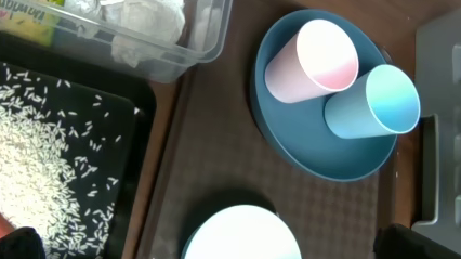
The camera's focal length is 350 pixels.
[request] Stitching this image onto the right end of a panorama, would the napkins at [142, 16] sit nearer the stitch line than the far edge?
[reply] yes
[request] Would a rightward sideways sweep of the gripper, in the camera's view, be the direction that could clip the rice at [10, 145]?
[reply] no
